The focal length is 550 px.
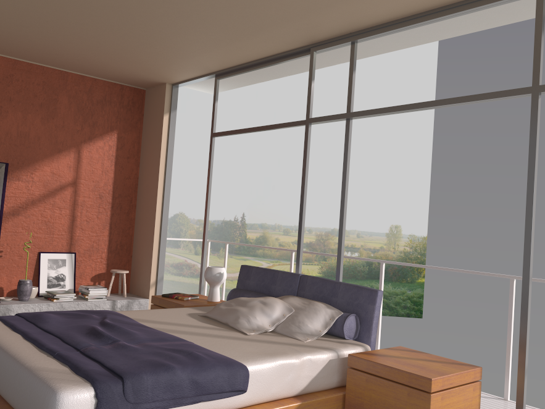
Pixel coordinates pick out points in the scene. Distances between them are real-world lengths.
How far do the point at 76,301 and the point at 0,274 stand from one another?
0.95 metres

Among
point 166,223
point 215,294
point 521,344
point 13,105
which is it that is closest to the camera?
point 521,344

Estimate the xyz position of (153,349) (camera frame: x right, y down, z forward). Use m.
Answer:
(-0.68, 0.84, 3.18)

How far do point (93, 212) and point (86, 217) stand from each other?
0.40ft

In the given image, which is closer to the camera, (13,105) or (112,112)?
(13,105)

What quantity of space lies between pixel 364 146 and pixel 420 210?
3.81m

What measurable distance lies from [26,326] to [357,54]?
3.94 m

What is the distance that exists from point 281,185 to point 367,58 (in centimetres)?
692

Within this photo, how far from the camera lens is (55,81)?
6.98 m

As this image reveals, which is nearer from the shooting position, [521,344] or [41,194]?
[521,344]

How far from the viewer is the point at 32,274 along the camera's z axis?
22.5 feet

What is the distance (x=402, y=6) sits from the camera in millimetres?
4312

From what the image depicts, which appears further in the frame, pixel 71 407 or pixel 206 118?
pixel 206 118

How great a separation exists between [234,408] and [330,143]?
21.9 m

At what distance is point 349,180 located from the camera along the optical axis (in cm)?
2438

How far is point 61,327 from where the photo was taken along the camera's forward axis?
3.63 meters

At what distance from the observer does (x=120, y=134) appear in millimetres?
7558

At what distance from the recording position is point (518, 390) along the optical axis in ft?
11.8

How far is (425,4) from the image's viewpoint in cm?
424

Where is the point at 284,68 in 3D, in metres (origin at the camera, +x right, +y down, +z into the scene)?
(0.14, -1.56, 6.30)

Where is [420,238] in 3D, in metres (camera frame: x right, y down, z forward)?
(6.58, 1.50, 24.33)

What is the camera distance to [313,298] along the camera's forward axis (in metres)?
4.48

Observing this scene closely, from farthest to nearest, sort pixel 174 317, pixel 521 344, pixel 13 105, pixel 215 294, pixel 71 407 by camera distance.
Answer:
1. pixel 13 105
2. pixel 215 294
3. pixel 174 317
4. pixel 521 344
5. pixel 71 407
